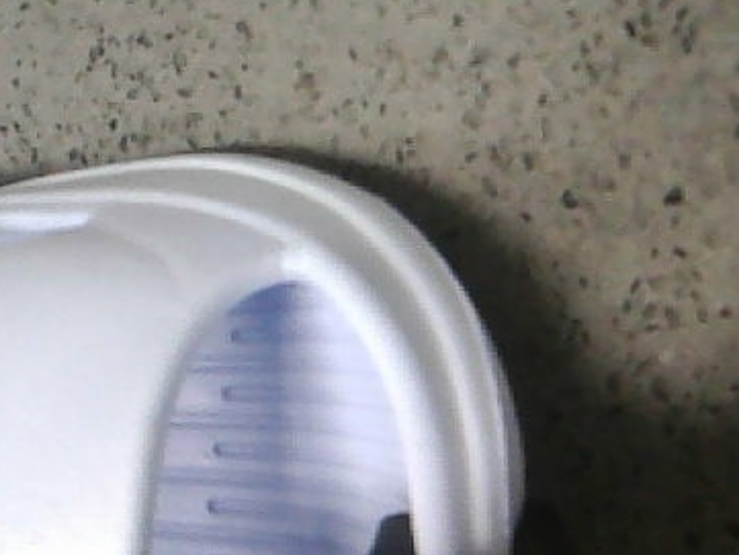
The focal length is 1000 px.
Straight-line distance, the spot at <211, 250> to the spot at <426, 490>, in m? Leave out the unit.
0.048
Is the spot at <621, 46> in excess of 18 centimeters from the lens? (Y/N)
N
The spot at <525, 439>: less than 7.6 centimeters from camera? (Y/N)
N
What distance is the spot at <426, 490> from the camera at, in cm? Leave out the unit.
10.3
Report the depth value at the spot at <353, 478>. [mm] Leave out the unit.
135
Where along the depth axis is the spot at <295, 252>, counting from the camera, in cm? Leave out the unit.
12.7
